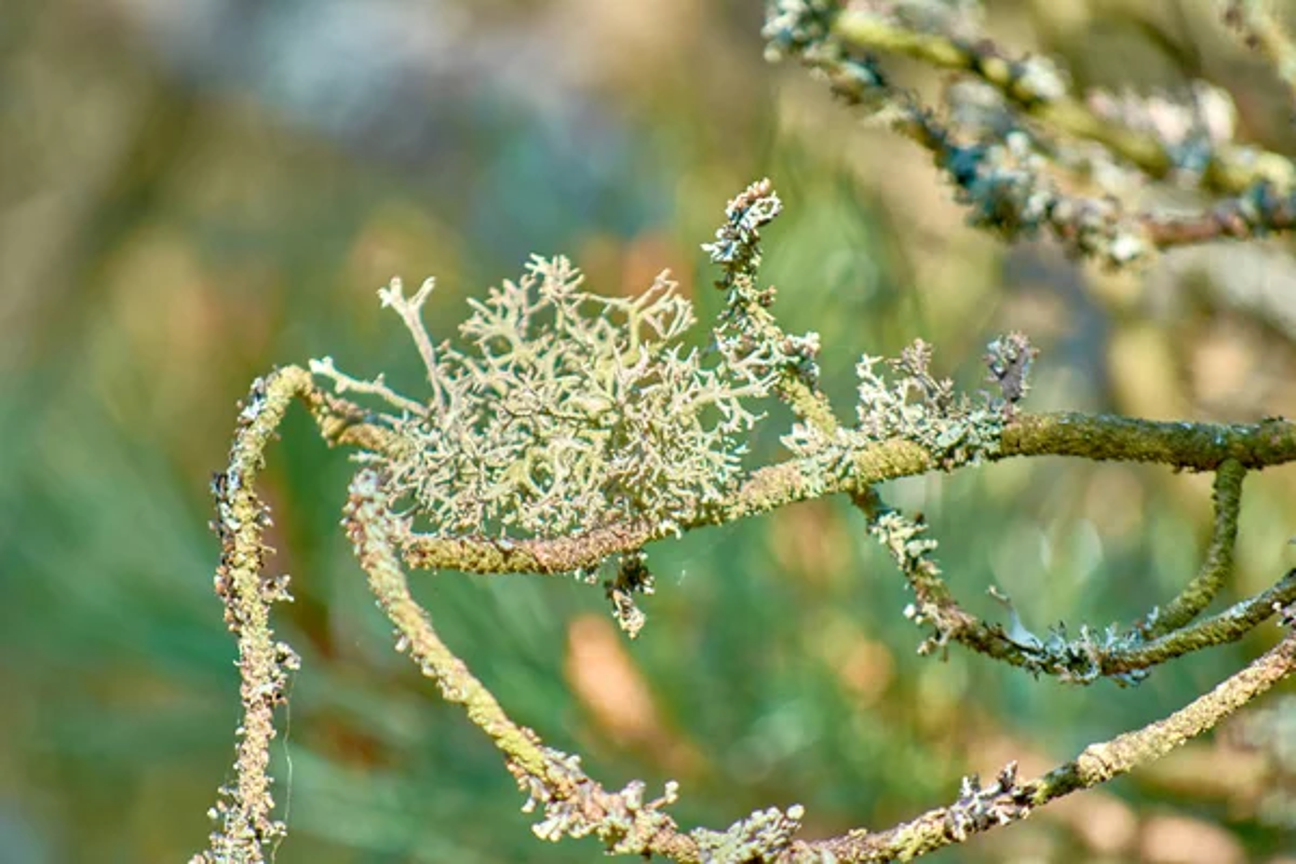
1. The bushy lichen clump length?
It's about 5.4 cm long.
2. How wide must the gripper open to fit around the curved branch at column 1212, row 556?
roughly 0.3 cm
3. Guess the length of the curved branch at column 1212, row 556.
Probably 2.2 cm.
